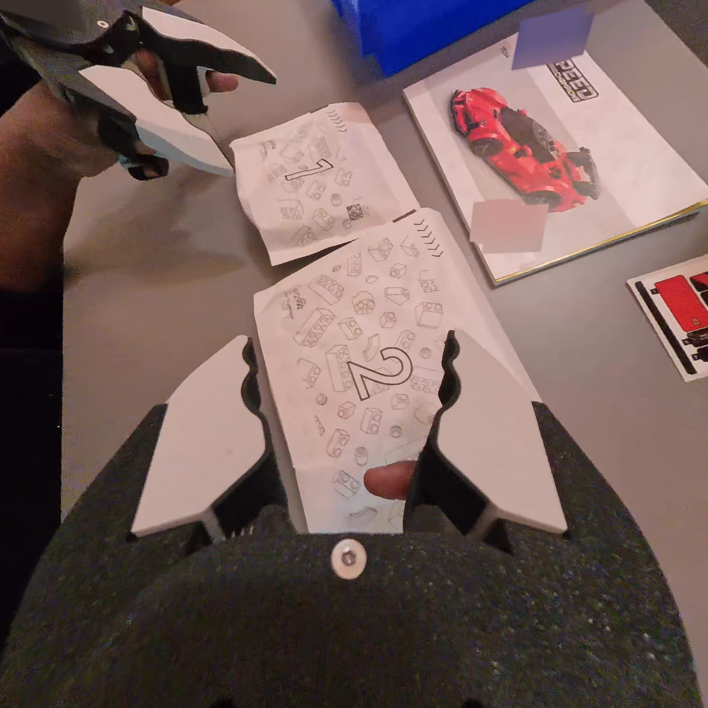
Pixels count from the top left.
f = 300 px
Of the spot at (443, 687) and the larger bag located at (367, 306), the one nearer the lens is the spot at (443, 687).
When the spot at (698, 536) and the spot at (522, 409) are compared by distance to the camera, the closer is the spot at (522, 409).
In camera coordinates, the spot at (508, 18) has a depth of 250 mm.
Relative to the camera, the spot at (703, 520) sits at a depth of 151 mm.
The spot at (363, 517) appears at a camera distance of 167 mm.
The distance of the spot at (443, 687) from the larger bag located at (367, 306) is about 181 mm.
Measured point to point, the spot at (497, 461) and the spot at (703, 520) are 176 mm apart.
